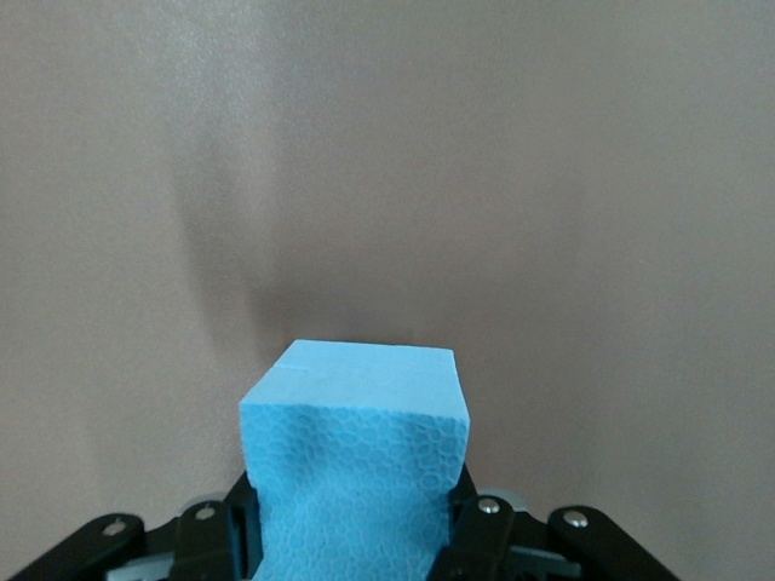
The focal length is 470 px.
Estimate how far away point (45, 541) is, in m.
0.18
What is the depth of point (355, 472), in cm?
12.3
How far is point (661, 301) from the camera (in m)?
0.19
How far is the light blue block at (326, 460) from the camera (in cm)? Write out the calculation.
Actual span ≈ 5.7 cm
Endpoints: (246, 460), (463, 460)
Span in the image = 463 - 246 = 217 px
Depth = focal length × actual span / span in the image = 470 × 5.7 / 217 = 12.3 cm
